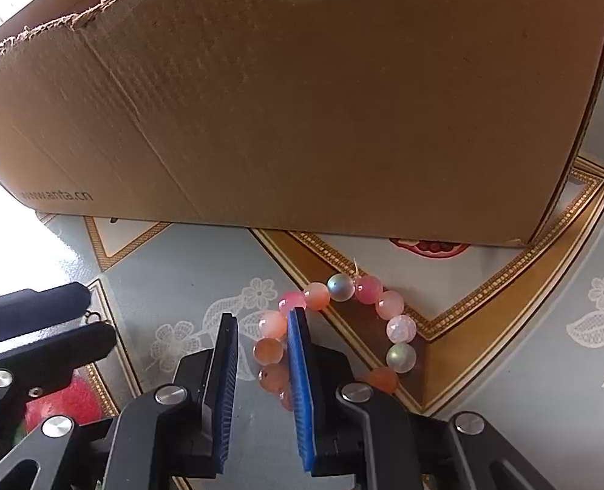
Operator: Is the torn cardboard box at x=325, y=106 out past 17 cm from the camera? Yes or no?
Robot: no
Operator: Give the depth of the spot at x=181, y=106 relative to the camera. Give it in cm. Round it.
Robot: 10 cm
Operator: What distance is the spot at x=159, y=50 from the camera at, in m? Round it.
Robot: 0.08 m
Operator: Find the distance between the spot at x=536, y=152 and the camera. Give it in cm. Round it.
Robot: 9 cm
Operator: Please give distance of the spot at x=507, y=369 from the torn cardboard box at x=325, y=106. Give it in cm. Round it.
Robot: 10 cm
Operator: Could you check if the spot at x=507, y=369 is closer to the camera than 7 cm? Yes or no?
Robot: no
